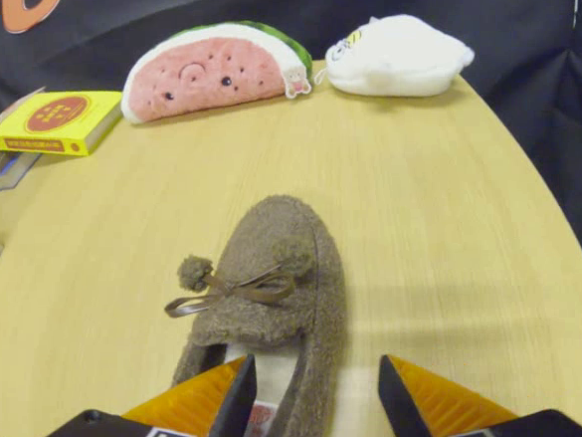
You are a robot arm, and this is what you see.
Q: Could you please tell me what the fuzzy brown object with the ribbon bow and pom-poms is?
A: A slip-on shoe
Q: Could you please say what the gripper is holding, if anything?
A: Nothing; it isn't holding anything
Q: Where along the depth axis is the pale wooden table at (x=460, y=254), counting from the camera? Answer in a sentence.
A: As far as I can tell, the pale wooden table at (x=460, y=254) is 222 mm from the camera.
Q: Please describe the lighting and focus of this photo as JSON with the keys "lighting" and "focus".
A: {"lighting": "bright", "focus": "slightly soft"}
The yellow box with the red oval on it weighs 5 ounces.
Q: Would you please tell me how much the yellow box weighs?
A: The yellow box weighs 5 ounces.
